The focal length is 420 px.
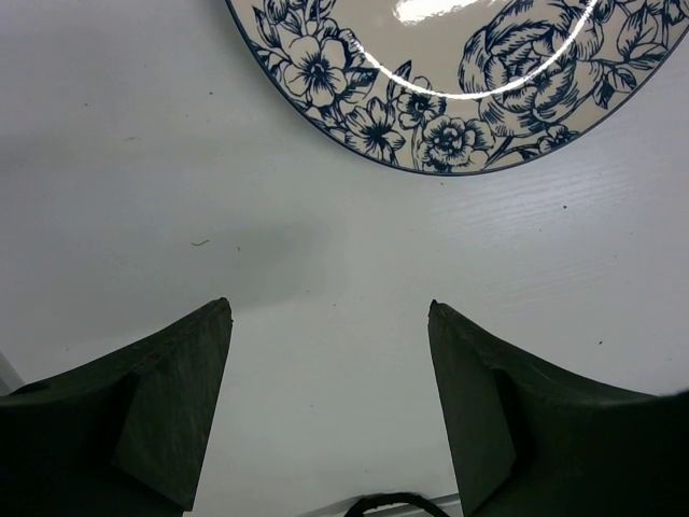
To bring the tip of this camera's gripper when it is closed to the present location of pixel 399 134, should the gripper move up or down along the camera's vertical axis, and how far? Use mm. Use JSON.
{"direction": "up", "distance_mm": 79}

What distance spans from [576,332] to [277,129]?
0.802 feet

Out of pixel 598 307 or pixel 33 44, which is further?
pixel 598 307

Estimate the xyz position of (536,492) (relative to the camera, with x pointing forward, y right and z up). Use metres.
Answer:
(0.071, 0.032, -0.040)

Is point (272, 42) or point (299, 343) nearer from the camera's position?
point (272, 42)

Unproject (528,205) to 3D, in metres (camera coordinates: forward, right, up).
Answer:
(0.246, 0.105, 0.032)

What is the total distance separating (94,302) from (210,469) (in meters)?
0.16

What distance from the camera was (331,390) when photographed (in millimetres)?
297

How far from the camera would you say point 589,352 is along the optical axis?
308 millimetres

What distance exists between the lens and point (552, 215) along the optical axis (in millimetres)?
251

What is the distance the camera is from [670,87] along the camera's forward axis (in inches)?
8.75

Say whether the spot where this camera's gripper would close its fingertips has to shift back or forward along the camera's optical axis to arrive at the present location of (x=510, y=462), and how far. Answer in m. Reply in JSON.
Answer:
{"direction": "back", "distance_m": 0.071}

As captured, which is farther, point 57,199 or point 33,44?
point 57,199

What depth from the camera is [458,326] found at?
117 millimetres

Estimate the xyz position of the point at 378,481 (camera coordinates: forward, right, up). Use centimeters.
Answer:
(35.0, 2.5, -18.6)

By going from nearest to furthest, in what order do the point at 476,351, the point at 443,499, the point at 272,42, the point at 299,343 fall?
the point at 476,351 → the point at 272,42 → the point at 299,343 → the point at 443,499

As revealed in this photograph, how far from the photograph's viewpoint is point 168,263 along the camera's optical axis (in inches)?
9.38

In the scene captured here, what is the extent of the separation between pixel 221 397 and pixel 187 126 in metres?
0.18

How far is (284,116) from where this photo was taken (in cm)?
20.9

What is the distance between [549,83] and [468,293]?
129mm

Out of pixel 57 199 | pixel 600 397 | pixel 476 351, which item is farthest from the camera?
pixel 57 199

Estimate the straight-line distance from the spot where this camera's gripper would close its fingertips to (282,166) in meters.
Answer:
0.10

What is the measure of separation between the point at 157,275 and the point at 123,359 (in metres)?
0.16

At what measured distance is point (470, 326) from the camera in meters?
0.12

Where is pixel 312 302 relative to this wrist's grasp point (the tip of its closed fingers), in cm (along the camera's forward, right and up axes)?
(11.2, -1.5, -0.8)

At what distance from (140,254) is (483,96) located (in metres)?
0.20

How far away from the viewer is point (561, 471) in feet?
0.20
